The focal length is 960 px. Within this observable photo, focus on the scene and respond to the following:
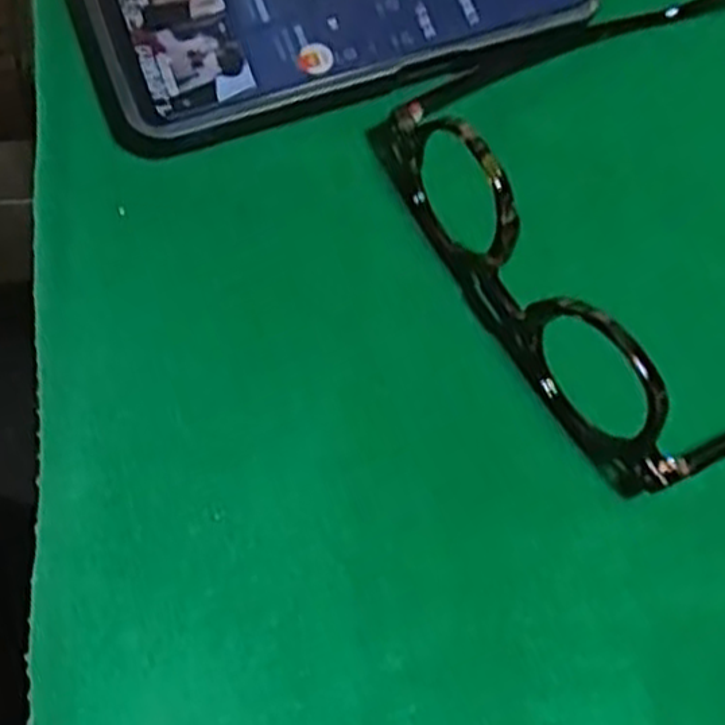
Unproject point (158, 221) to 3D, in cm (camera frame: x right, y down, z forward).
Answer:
(-6.6, -4.5, 30.3)

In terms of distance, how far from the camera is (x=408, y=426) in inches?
11.73

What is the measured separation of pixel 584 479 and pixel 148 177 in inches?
6.44

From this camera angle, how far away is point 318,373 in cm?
30.3

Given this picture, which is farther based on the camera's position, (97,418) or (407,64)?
(407,64)

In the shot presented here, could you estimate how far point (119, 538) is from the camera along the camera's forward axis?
270 millimetres

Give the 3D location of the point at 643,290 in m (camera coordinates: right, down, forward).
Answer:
(0.085, -0.023, 0.319)

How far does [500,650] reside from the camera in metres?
0.278

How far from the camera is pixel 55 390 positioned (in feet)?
0.903

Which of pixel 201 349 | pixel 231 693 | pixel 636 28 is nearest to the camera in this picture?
pixel 231 693

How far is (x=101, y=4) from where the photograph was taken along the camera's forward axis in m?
0.308

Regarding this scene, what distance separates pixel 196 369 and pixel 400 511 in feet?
0.245

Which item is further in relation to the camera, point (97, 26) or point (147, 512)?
point (97, 26)

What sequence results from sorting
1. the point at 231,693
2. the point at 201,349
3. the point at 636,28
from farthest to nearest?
the point at 636,28 > the point at 201,349 > the point at 231,693

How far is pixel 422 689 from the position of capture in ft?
0.889

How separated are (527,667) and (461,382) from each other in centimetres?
8.3

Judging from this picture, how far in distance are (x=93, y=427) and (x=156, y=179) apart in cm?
8.6

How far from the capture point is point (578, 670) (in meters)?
0.279

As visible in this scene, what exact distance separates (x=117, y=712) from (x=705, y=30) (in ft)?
0.959

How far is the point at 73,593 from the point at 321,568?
70mm

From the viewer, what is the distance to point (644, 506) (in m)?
0.297

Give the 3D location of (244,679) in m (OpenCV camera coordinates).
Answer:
(-0.033, 0.087, 0.264)

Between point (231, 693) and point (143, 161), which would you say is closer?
point (231, 693)
